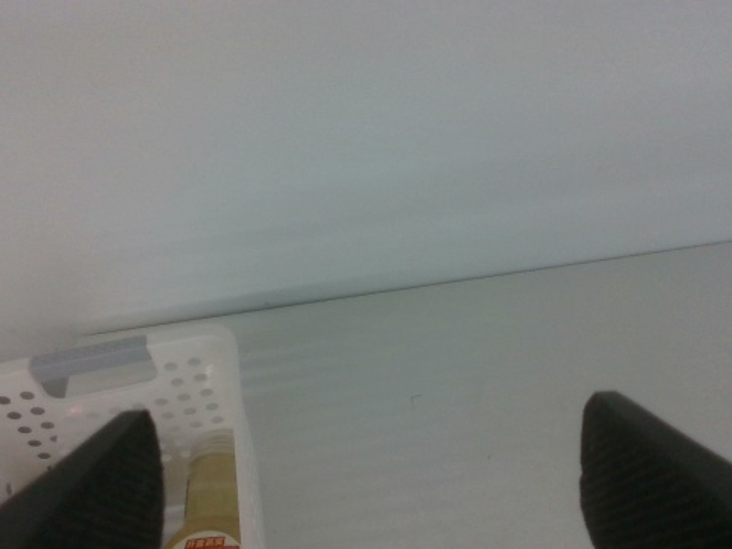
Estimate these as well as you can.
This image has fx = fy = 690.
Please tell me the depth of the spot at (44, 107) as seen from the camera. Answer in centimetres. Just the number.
45.8
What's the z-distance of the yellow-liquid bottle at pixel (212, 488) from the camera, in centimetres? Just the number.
47.2
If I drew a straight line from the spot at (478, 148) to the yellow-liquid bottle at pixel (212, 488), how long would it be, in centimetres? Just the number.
30.9
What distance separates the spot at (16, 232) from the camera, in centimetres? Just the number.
53.4
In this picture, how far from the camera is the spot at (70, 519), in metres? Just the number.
0.083
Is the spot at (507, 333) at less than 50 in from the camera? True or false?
true
